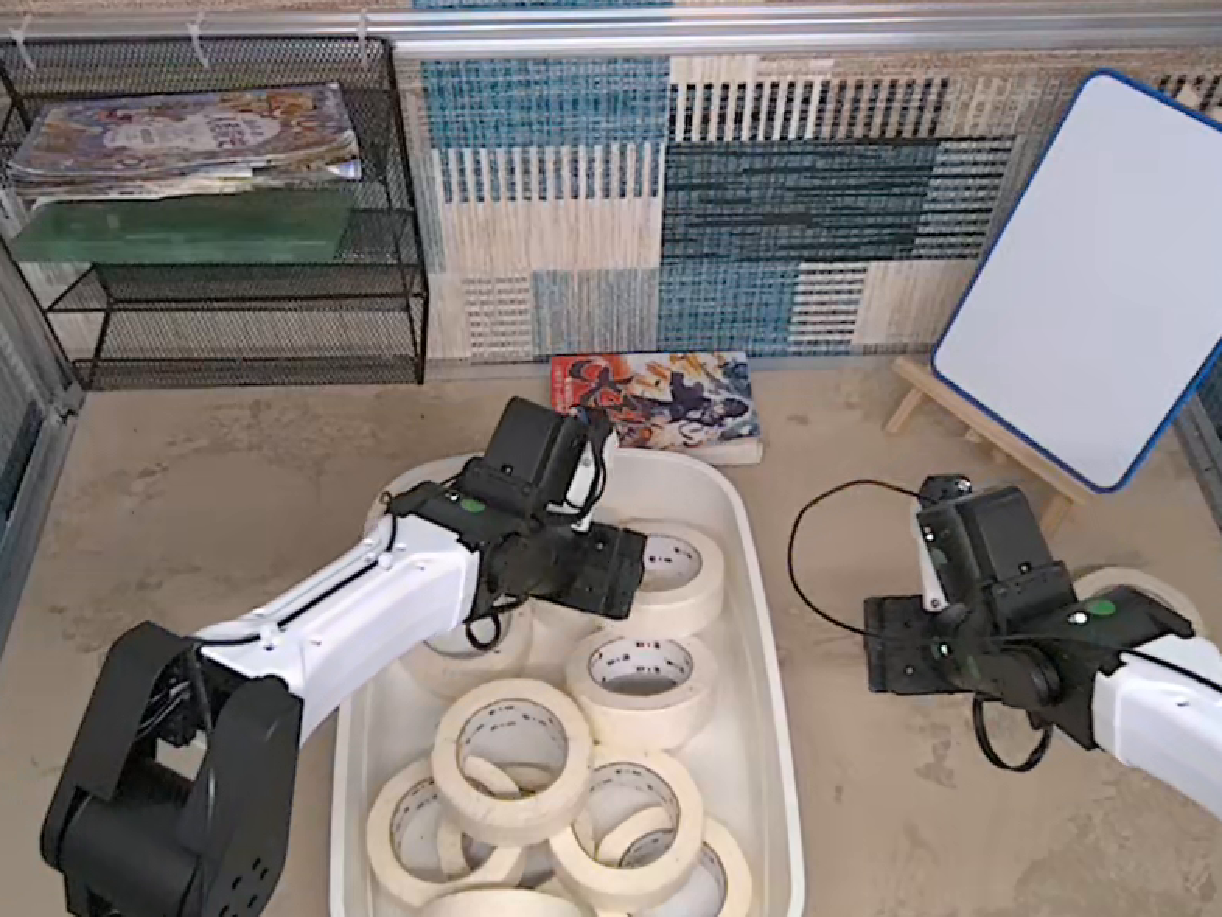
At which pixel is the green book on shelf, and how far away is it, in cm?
(272, 223), 104.1 cm
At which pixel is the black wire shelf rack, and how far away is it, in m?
(232, 199), 0.828 m
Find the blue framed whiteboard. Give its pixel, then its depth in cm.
(1138, 227), 87.7 cm
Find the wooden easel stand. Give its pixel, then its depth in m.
(921, 384), 1.116 m
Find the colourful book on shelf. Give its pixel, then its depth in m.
(269, 132), 0.878 m
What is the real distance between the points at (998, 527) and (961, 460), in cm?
45.1
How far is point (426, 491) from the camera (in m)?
0.717
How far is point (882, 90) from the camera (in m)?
1.048
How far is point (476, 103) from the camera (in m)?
1.048
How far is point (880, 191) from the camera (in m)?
1.129
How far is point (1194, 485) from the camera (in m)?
1.142
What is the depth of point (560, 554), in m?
0.817
